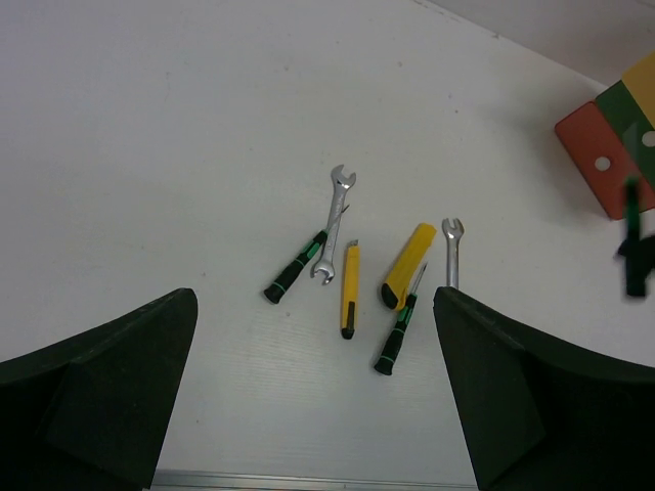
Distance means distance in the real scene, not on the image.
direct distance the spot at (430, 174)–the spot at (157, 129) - 33 centimeters
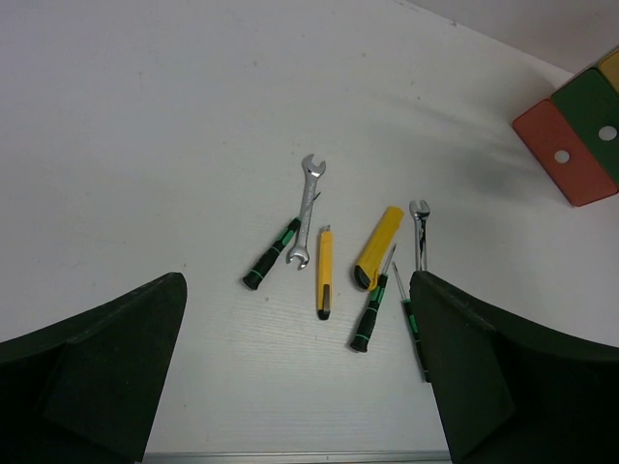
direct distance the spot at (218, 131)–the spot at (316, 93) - 15 centimeters
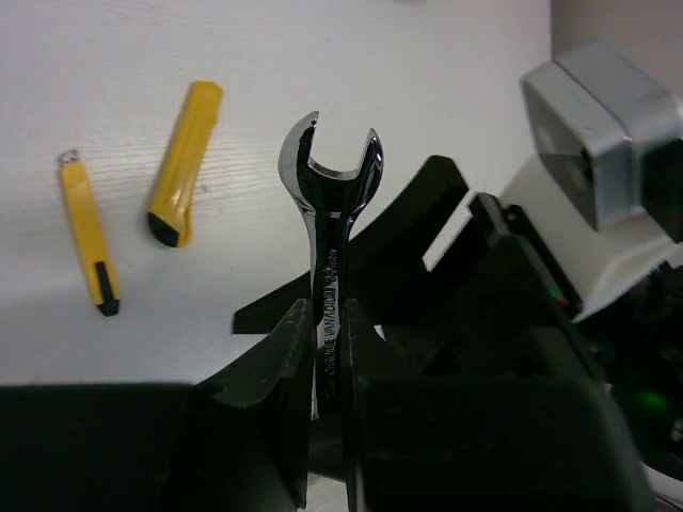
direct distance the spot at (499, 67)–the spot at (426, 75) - 16 centimeters
